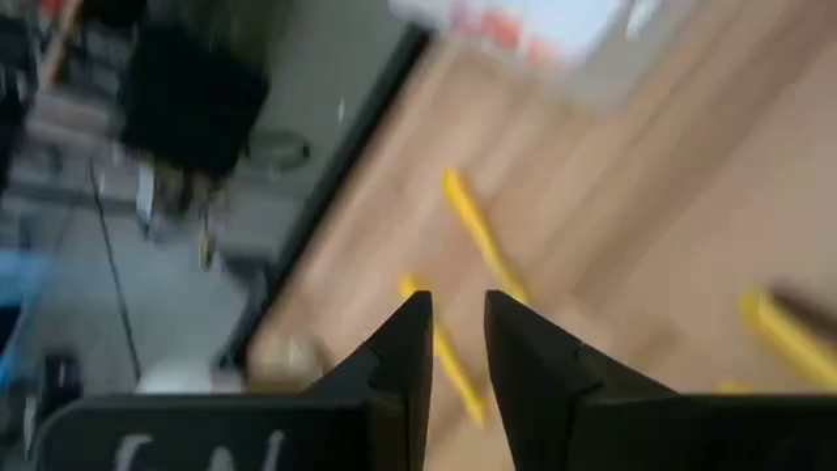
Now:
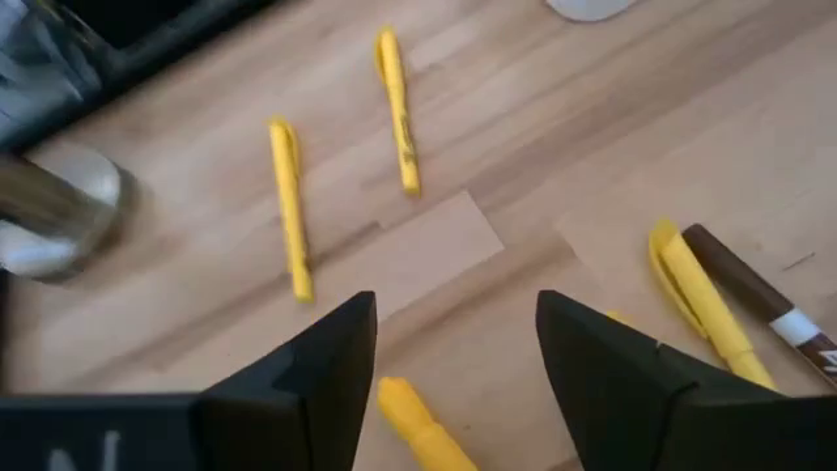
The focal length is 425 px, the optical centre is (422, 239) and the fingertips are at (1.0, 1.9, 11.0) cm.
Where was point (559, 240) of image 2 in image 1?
[662, 327]
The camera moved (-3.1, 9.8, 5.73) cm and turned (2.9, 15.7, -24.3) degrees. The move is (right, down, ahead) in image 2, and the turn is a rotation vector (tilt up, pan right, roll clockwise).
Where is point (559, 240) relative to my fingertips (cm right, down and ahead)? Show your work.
Same point in image 1: (662, 327)
Lens distortion: small
Without the rotation = (662, 327) rotated by (-2.9, -15.7, 24.3) degrees = (476, 401)
Parallax in y = 401 - 240 = 161 px
Pixels from centre = 401 - 239 = 162 px
Depth = (focal length * move down - pixels from centre * move ahead) / parallax = (425 * 9.8 - 162 * 5.73) / 161 = (4165 - 928.26) / 161 = 3236.74 / 161 = 20.1 cm
Right of the camera = (x - centre x) * depth / focal length = (559 - 422) * 20.1 / 425 = 6.5 cm
Down from the camera = (y - centre y) * depth / focal length = (240 - 239) * 20.1 / 425 = 0.0 cm
From the fingertips = (right, down, depth) - fingertips = (6.5, 0.0, 20.1) - (1.0, 1.9, 11.0) = (5.5, -1.9, 9.1) cm
Between the fingers? no
